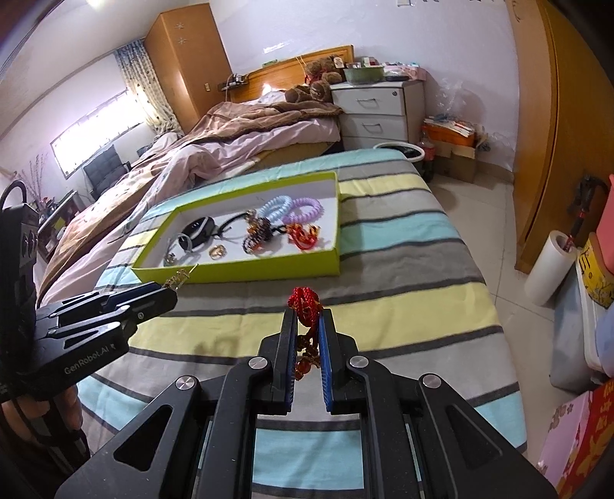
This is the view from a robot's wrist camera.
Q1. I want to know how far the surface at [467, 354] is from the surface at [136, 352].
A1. about 0.324 m

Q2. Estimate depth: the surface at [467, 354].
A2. about 0.132 m

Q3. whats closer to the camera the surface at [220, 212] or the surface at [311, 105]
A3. the surface at [220, 212]

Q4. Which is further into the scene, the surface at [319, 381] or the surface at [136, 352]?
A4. the surface at [136, 352]

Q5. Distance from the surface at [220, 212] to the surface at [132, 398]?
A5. about 0.300 m

